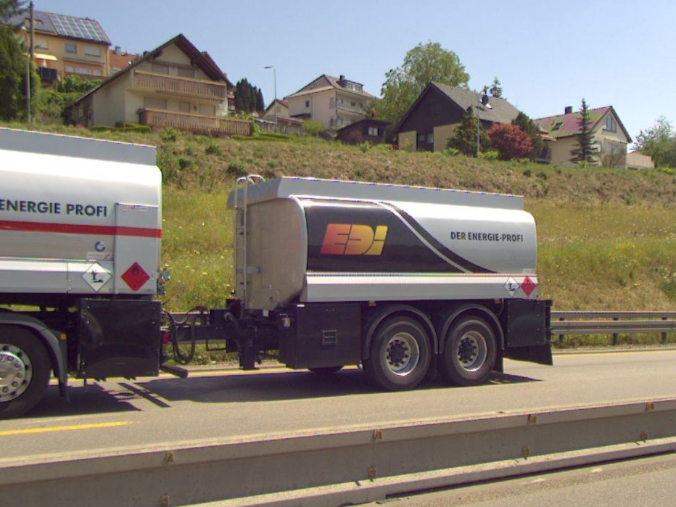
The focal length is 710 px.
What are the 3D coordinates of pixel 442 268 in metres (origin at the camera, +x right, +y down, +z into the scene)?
(1.56, 0.22, 10.65)

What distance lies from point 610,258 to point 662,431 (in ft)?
73.2

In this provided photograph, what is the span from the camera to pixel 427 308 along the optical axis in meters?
10.9

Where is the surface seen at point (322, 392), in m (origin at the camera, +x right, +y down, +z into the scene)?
(-0.21, 1.78, 9.41)

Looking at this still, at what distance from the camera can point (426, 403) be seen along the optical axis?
341 inches

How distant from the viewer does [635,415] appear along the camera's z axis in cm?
659

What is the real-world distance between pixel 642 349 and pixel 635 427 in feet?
35.8

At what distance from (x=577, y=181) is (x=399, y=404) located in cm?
4897

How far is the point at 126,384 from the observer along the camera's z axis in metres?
9.77

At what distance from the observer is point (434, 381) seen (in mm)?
10619

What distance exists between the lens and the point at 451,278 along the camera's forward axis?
1071 centimetres

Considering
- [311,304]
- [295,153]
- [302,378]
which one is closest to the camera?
[311,304]

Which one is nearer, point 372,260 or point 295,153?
point 372,260

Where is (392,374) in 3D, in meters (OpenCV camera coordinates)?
(0.86, 1.83, 11.11)

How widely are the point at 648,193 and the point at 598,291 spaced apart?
34837 mm

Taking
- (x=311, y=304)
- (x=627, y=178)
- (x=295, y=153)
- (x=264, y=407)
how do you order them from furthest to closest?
(x=627, y=178) > (x=295, y=153) > (x=311, y=304) > (x=264, y=407)

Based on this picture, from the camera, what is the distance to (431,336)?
10.7 metres

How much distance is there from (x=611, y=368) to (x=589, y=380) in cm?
187

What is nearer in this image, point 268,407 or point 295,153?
point 268,407

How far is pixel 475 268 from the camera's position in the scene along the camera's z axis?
1101 cm

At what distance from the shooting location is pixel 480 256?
35.9 feet

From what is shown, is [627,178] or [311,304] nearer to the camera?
[311,304]

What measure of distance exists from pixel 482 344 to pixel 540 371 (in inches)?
64.1
